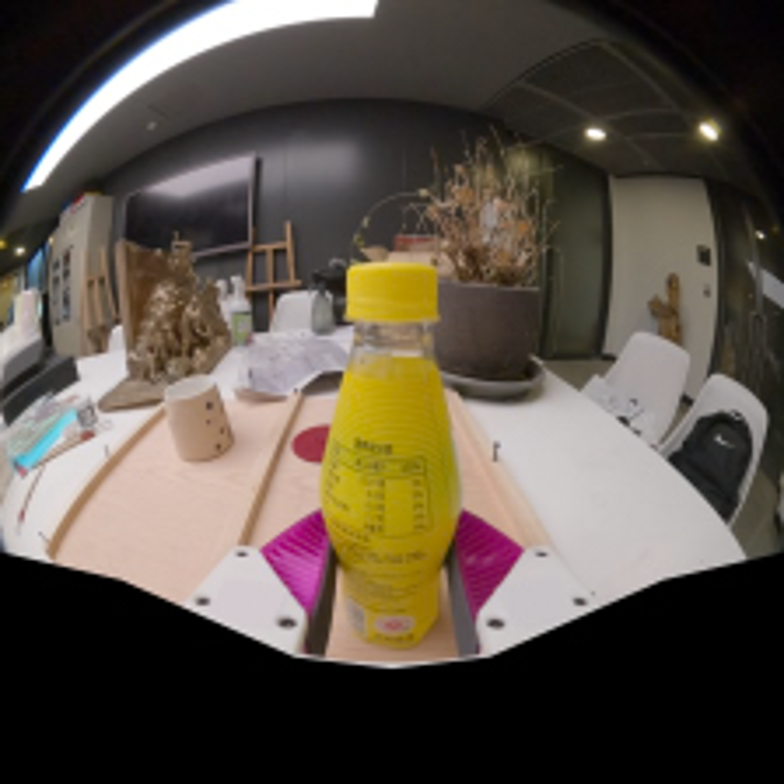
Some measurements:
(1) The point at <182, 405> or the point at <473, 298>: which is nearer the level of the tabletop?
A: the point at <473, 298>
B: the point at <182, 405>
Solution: B
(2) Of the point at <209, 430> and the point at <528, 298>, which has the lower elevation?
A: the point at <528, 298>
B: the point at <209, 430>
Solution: B
